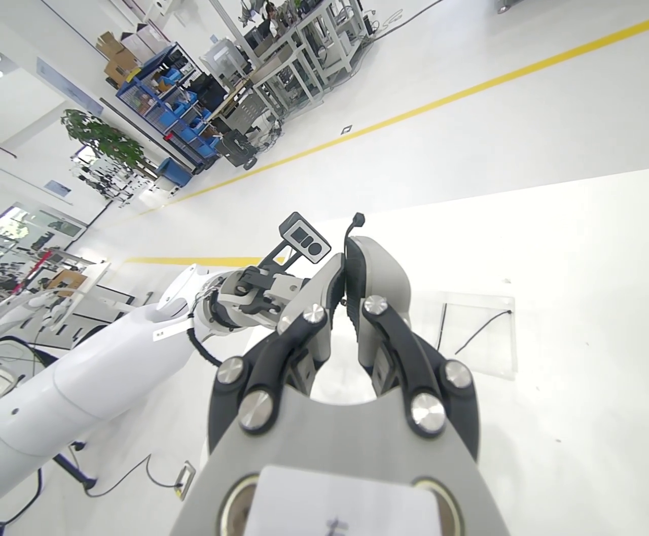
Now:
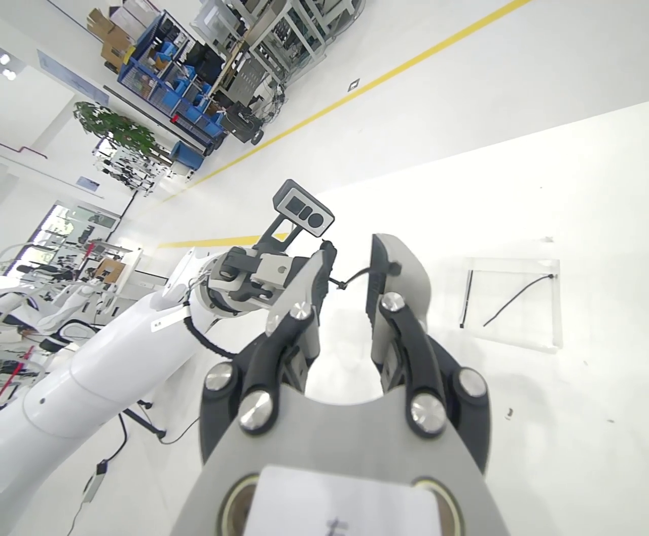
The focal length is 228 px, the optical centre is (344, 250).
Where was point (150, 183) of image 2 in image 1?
[128, 195]
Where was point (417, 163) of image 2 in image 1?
[400, 203]
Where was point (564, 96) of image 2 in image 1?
[522, 162]
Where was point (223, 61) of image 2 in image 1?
[226, 92]
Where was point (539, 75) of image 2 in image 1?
[502, 144]
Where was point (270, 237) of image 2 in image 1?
[272, 260]
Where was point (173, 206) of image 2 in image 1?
[149, 220]
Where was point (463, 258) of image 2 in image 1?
[438, 292]
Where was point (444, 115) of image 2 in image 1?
[424, 166]
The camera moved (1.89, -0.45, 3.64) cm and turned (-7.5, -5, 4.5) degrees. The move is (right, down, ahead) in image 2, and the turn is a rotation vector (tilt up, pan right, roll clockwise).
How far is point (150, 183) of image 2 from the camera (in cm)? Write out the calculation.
Match in image 1: (128, 195)
Lens distortion: small
Without the rotation = (128, 195) rotated by (7.5, 5, -4.5) degrees = (152, 184)
Shift in x = 152 - 150 = 2 px, too small to triangulate
Depth: about 514.8 cm
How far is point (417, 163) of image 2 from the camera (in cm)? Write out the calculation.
Match in image 1: (400, 203)
Lens distortion: small
Without the rotation = (400, 203) rotated by (7.5, 5, -4.5) degrees = (419, 164)
Shift in x = 419 - 417 = 2 px, too small to triangulate
Depth: about 140.8 cm
